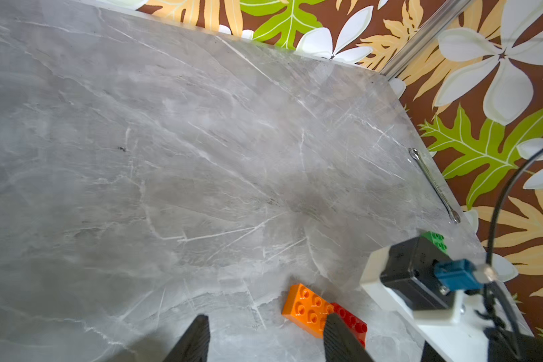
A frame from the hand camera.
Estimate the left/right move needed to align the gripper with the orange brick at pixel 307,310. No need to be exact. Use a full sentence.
The left/right displacement of the orange brick at pixel 307,310 relative to the tool tip is 4 cm right.
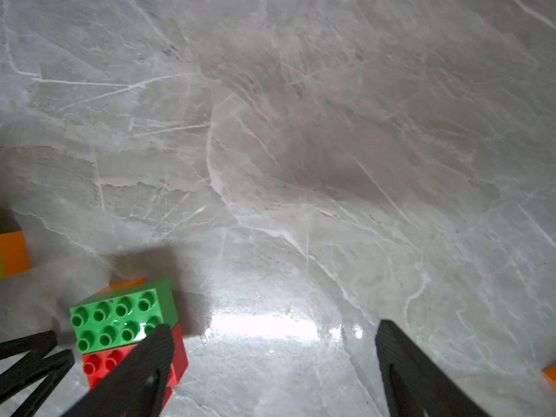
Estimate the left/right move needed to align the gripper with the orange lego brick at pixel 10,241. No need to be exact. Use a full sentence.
The left/right displacement of the orange lego brick at pixel 10,241 relative to the tool tip is 21 cm left.
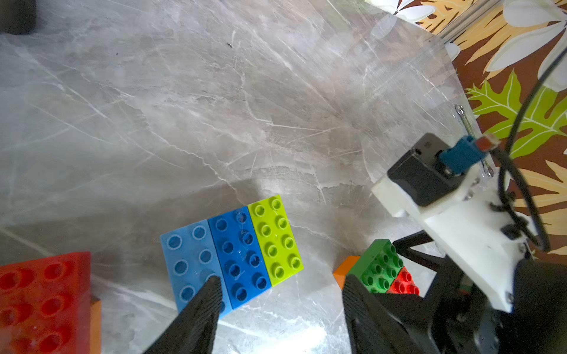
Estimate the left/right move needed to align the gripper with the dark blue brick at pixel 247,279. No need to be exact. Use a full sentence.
The left/right displacement of the dark blue brick at pixel 247,279 relative to the tool tip is 3 cm left.
